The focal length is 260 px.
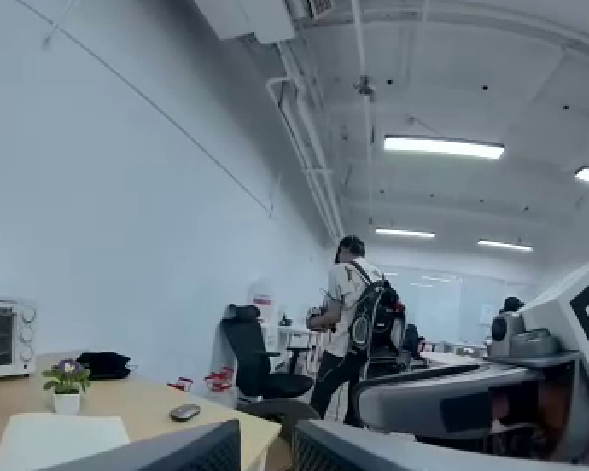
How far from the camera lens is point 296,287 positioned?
4.135 meters

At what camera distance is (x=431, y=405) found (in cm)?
10.7

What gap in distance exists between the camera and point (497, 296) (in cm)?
457.7

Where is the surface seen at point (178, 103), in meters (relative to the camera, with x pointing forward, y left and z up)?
(1.550, 0.720, 0.891)

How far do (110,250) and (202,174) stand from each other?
0.929m

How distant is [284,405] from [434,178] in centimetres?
469.4

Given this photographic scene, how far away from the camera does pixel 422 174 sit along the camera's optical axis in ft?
14.796

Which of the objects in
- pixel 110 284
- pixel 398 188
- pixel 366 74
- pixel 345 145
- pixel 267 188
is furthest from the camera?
pixel 398 188

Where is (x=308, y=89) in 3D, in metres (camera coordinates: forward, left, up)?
(2.264, -0.138, 1.313)

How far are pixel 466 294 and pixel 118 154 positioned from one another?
19.132 feet

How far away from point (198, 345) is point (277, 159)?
2.344 metres

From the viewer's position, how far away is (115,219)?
1130mm

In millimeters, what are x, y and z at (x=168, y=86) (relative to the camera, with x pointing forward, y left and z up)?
(1445, 745, 965)

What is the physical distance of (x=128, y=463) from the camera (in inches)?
1.95

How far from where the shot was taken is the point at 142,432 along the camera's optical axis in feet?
1.394

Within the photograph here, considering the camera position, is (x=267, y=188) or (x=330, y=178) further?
(x=330, y=178)

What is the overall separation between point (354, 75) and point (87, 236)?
2904mm

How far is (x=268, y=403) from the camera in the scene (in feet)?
3.552

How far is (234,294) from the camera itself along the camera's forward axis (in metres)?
2.333

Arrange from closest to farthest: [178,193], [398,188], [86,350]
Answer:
1. [86,350]
2. [178,193]
3. [398,188]

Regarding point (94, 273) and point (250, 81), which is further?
point (250, 81)

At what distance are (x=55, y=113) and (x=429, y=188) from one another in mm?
5369

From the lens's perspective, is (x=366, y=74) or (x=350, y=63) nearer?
(x=366, y=74)
